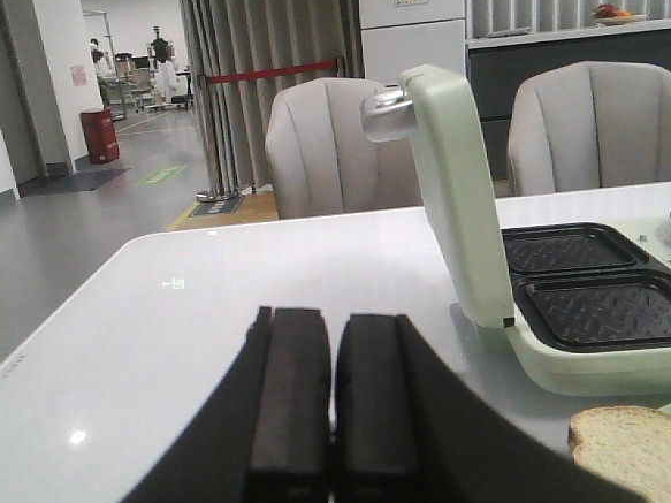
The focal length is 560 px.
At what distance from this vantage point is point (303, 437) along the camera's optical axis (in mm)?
79

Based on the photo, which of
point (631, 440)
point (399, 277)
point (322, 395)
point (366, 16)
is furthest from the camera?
point (366, 16)

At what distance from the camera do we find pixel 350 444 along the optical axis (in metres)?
0.081

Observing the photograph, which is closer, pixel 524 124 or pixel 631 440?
pixel 631 440

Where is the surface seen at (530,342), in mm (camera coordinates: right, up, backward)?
(135, -63, -396)

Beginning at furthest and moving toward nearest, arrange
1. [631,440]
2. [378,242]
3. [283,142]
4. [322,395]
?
[283,142]
[378,242]
[631,440]
[322,395]

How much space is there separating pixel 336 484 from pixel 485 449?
2.1 centimetres

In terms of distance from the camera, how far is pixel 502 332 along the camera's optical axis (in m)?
0.469

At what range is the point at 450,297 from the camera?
601 mm

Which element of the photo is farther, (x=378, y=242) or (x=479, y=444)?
(x=378, y=242)

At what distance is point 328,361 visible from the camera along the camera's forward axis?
0.323 feet

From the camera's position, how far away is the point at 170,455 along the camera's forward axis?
73 millimetres

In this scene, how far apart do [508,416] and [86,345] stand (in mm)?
414

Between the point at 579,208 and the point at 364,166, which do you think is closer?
the point at 579,208

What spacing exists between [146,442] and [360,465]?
15.75 inches

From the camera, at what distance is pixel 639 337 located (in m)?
0.397

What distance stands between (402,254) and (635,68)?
3.173 ft

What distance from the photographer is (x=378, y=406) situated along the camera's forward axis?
0.290 ft

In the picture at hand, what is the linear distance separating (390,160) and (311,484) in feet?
5.540

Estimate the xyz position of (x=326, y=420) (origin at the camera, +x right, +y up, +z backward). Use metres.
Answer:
(-0.001, -0.025, -0.085)

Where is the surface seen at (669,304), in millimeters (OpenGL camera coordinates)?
(253, -40, -432)

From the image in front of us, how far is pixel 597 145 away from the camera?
53.23 inches
